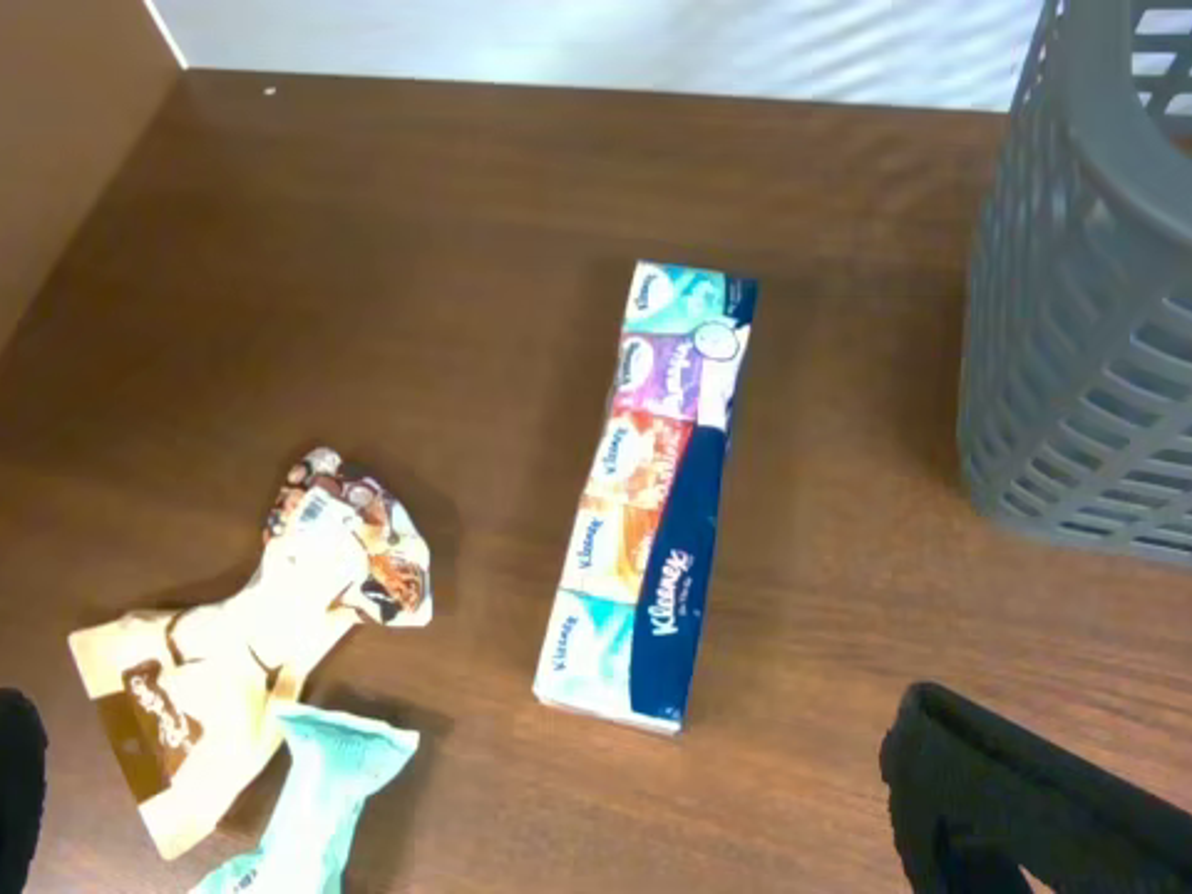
* **the long tissue pack aperture needed (millimeters):** 69
* **straight-line distance the teal packet at column 353, row 753 to the long tissue pack at column 619, row 656 (millimeters):** 152
* **measured depth of the long tissue pack (millimeters):** 395
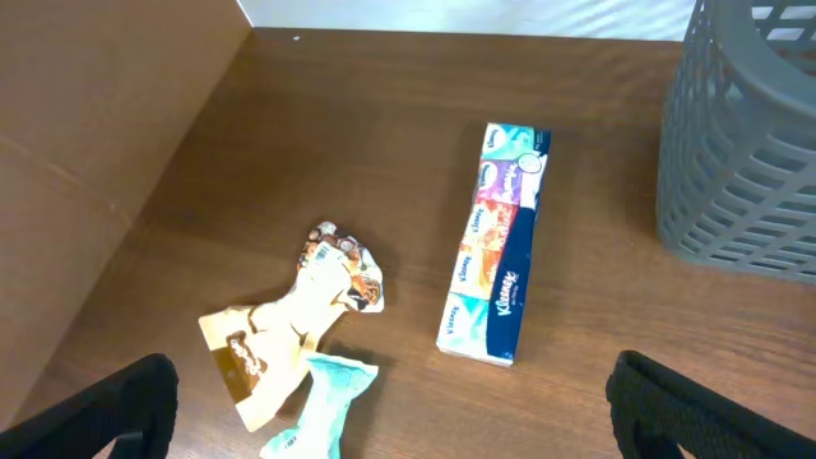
* **straight-line distance the long tissue pack at column 480, row 327 to the teal packet at column 344, row 376 (millimeters):** 151
* **measured depth of the teal packet at column 344, row 376 (millimeters):** 430
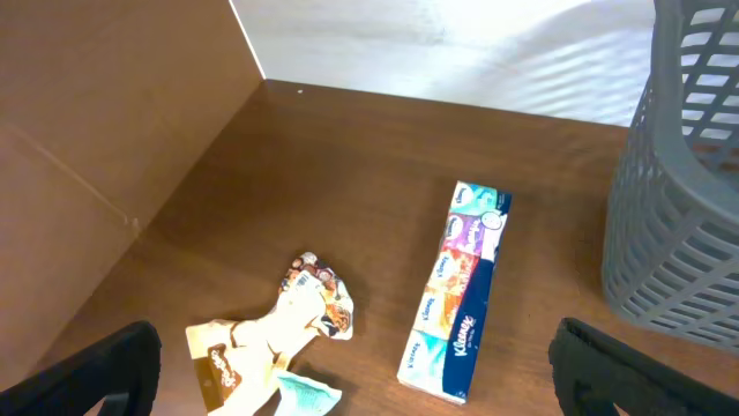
* **straight-line distance the tissue box at column 442, row 347 to the teal packet at column 312, row 398 (millimeters):** 160
* **measured depth of the tissue box (millimeters):** 402
